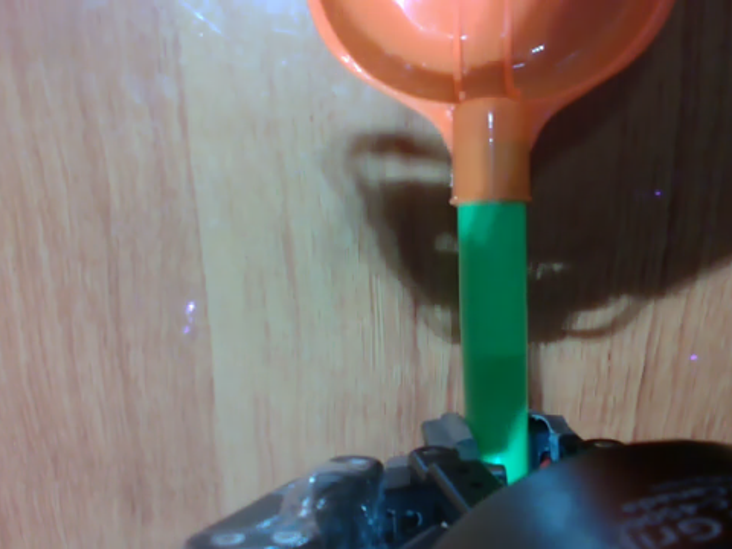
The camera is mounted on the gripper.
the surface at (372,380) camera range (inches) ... 11.5
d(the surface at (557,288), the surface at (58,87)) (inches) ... 7.6
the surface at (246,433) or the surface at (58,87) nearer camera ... surface at (58,87)
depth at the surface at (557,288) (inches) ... 10.5
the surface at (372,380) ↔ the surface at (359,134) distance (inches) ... 4.2
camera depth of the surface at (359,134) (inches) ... 9.5
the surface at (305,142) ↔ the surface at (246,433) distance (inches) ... 5.4
